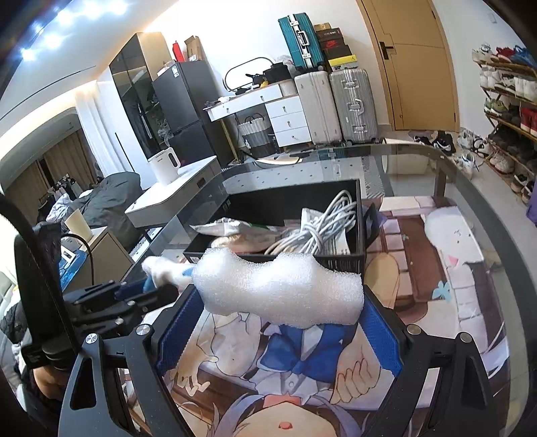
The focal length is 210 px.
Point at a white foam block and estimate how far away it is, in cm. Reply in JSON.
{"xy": [291, 290], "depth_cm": 9.7}
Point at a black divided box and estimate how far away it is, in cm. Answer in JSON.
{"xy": [273, 205], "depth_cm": 27.4}
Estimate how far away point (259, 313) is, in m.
0.103
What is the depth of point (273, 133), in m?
1.953
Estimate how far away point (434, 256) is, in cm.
18.8
